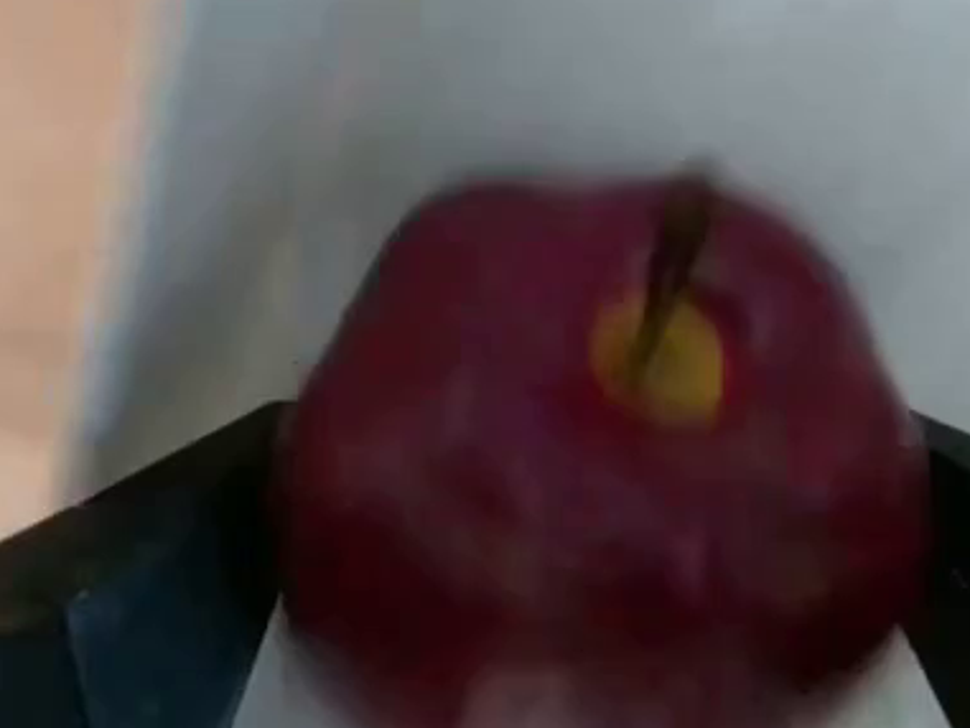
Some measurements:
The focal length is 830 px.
How far are you from the tray at (449,11)? Measure from the fingertips. Use mm. Tell me briefly.
I estimate 61 millimeters.
What about the red fruit at (607,459), within 65 millimeters of the jaw tips?
Yes.
